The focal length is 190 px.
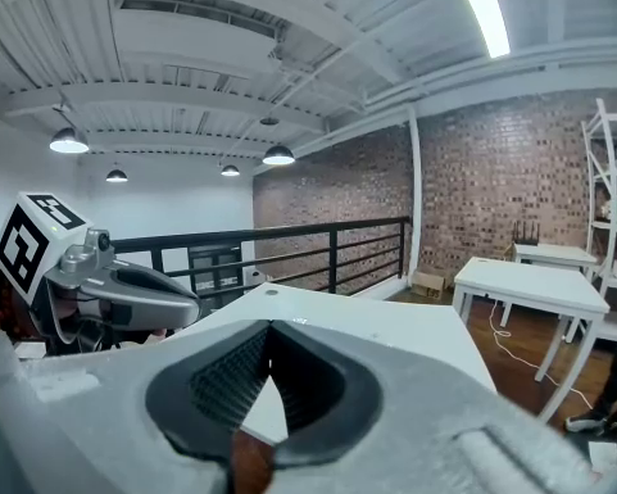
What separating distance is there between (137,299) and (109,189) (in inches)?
272.53

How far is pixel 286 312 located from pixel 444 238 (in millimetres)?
2660

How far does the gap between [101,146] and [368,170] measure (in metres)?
6.063

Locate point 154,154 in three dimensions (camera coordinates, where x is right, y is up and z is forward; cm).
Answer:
(-467.0, 279.3, 436.3)

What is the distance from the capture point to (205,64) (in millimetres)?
1361

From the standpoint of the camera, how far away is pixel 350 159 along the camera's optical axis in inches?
137.51

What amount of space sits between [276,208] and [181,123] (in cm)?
359.0

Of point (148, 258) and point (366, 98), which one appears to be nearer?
point (366, 98)

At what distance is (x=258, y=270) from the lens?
731.0cm

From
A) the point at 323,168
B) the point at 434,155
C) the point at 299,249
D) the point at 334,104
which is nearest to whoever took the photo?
the point at 434,155

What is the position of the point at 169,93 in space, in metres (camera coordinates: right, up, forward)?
(-1.980, 2.275, 1.865)

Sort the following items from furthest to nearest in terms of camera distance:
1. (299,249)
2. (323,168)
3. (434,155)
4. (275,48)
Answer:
(299,249)
(323,168)
(434,155)
(275,48)

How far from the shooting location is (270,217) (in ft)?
20.569

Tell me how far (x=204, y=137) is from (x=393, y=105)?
14.110ft

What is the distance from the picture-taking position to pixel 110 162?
11.702 ft

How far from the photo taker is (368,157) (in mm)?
3193

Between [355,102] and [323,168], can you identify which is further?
[323,168]

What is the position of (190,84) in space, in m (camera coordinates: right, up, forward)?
(-1.696, 2.453, 1.959)

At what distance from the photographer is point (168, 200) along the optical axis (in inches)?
194.91

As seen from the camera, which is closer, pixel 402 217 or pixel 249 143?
pixel 402 217

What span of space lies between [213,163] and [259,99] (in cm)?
375.2

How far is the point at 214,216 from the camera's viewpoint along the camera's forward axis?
5992mm

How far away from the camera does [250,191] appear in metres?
6.682
